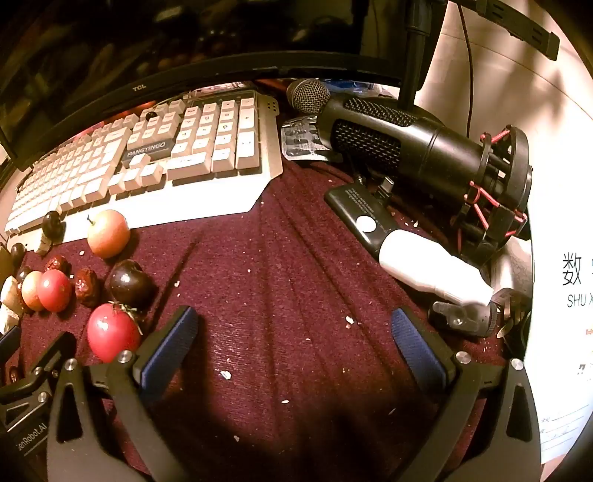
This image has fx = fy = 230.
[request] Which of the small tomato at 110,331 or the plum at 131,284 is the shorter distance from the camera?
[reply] small tomato
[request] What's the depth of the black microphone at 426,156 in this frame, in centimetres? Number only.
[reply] 10.7
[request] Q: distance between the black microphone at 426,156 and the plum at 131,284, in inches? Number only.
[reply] 7.0
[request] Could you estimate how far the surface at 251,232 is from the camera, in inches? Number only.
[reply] 5.6
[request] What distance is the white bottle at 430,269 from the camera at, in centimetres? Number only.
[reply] 9.3
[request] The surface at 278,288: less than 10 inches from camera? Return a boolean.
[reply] true
